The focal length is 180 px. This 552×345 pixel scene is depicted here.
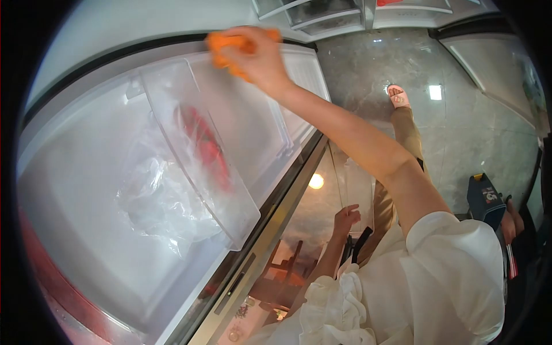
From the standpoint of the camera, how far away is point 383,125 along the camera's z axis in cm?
96.6

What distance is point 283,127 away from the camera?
18.52 inches

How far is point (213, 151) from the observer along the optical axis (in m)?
0.20

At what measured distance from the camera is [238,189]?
237 millimetres

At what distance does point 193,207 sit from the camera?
179 mm

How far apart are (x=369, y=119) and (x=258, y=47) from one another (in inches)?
37.46

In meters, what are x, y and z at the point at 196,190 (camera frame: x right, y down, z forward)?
(-0.099, 0.014, 0.174)

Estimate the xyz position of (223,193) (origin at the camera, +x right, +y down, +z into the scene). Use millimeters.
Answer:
(-82, 20, 215)

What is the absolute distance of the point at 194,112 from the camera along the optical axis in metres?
0.18

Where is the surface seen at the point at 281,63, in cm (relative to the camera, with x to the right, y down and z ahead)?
(-0.9, -17.2, 22.4)

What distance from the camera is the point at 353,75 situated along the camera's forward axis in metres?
0.84

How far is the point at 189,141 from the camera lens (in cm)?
17.2

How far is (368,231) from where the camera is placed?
45.1 cm
